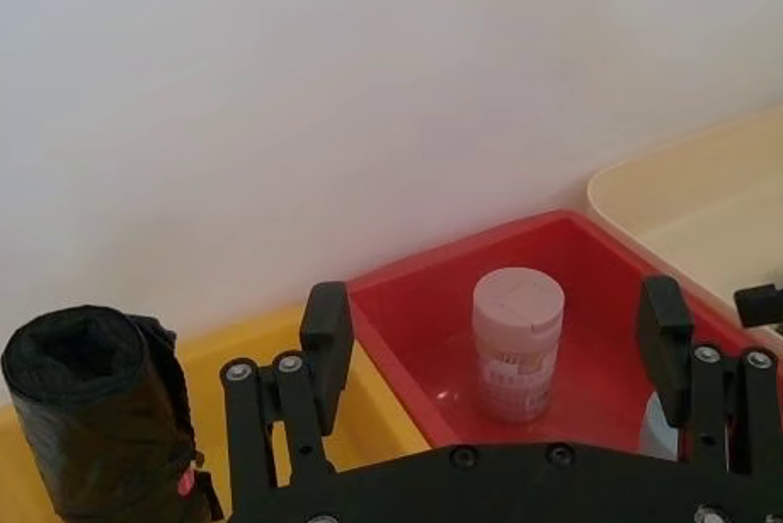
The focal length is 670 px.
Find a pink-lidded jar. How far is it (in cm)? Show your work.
Position in the image: (516, 300)
Edges: (519, 268), (519, 421)
Size in the image = 421 - 268 = 153 px
True size ≈ 8.9 cm
Distance from the camera = focal length * true size / size in the image = 670 * 8.9 / 153 = 39.0 cm
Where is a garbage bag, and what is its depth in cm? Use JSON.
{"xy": [92, 373], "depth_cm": 21.2}
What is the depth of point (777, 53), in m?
0.574
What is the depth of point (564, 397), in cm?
41.4
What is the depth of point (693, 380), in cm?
14.7
